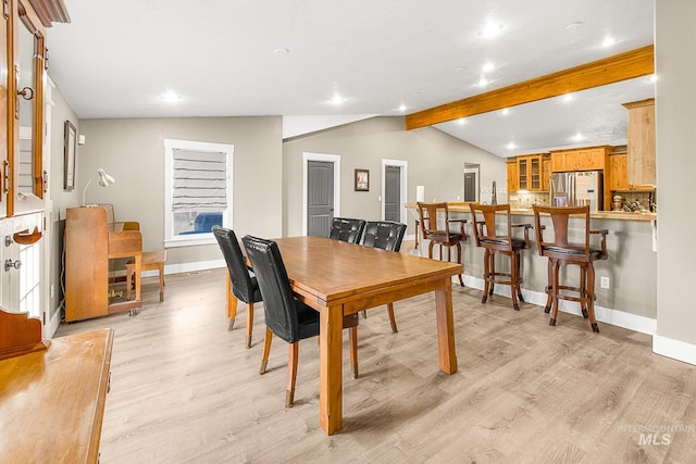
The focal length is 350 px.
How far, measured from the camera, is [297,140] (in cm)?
675

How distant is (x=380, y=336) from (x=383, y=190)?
5.48 m

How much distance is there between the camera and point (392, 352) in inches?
103

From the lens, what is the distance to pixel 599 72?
423 cm

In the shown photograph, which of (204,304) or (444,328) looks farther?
(204,304)

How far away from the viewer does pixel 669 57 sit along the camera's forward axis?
245cm

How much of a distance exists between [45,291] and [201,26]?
2369 mm

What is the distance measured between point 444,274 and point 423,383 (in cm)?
69

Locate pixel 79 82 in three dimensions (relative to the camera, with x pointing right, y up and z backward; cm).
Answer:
(-237, 133, -308)

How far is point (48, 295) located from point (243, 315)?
1.56 m

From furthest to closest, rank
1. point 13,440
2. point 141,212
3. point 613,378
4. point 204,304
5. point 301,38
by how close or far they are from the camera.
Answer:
point 141,212, point 204,304, point 301,38, point 613,378, point 13,440

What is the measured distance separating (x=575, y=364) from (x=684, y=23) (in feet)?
8.02

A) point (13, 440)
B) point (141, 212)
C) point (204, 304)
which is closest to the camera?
point (13, 440)

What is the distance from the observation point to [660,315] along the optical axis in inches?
100

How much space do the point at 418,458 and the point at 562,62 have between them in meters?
4.56

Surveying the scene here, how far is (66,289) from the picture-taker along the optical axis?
124 inches

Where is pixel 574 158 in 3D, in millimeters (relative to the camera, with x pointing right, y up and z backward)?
(4946, 1613, -7594)

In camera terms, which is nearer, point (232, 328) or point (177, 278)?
point (232, 328)

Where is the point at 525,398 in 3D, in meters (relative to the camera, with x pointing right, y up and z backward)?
(1.02, -0.96, -2.00)

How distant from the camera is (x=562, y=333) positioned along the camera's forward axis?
9.70 ft

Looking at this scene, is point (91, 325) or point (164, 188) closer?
point (91, 325)

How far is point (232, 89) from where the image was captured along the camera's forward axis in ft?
12.7

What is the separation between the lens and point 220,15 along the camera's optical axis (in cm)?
226
